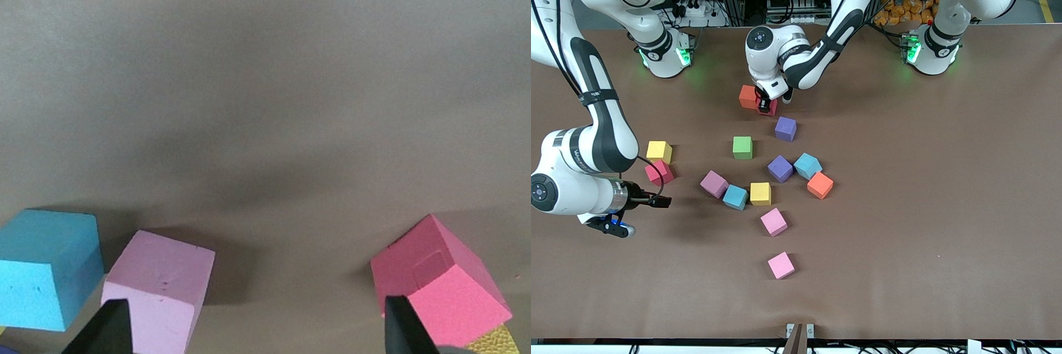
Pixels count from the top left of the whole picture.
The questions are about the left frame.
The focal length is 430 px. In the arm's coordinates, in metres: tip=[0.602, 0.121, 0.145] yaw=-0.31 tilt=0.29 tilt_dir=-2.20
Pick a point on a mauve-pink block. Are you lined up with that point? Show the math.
Mauve-pink block: pixel (159, 295)
Spot straight below the gripper: (289, 149)
Error right in the picture ≈ -0.082 m
Error up in the picture ≈ -0.083 m
Picture right, in the arm's axes = (cos(yaw), sin(yaw)) = (cos(-0.31), sin(-0.31)) = (0.952, -0.305)
Picture up, in the arm's axes = (-sin(yaw), cos(yaw)) = (0.305, 0.952)
Move = error right × picture right + error up × picture up = -0.082 × (0.952, -0.305) + (-0.083) × (0.305, 0.952) = (-0.103, -0.054) m
New position = tip + move = (0.602, 0.121) + (-0.103, -0.054) = (0.499, 0.067) m
Distance to move = √((-0.103)² + (-0.054)²) = 0.116 m
Lined up (within 0.02 m)? 0.116 ≥ 0.02, so no
